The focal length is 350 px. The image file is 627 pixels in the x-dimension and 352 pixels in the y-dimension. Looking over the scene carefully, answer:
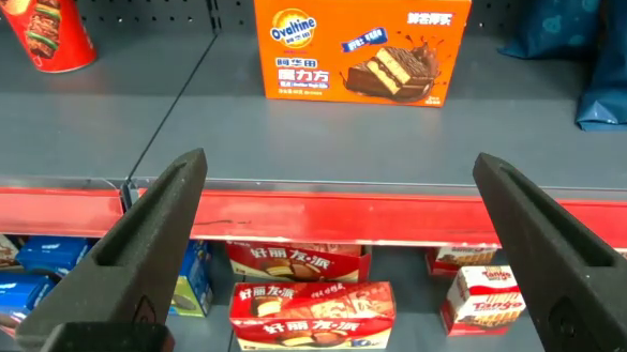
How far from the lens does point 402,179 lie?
26.2 cm

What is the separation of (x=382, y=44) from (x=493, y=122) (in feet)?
0.40

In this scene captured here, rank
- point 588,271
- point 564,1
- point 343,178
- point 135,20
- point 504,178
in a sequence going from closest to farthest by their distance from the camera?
1. point 588,271
2. point 504,178
3. point 343,178
4. point 564,1
5. point 135,20

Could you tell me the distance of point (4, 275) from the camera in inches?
21.36

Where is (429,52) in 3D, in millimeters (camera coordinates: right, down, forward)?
(98, -104, 294)

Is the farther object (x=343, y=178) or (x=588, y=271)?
(x=343, y=178)

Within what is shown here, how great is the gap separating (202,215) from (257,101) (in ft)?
0.45

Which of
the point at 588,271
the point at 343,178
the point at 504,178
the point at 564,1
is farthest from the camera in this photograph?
the point at 564,1

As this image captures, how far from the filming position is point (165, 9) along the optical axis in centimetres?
47.8

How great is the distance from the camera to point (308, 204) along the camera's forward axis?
26.1 cm

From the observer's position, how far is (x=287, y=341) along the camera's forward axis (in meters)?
0.54

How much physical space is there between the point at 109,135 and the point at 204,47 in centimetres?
19.1

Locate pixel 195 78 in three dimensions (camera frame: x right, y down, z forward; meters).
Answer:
(-0.130, -0.108, 0.389)

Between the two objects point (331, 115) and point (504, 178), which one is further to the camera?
point (331, 115)

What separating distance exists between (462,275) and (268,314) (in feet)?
0.95

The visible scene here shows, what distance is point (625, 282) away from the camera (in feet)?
0.23

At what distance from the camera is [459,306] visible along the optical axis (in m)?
0.52

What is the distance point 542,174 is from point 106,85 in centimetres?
43.1

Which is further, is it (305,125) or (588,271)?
(305,125)

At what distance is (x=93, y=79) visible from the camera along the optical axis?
1.304ft

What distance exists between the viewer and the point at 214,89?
0.37 metres

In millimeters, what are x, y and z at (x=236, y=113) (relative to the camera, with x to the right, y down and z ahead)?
(-73, -59, 335)

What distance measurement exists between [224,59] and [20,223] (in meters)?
0.26
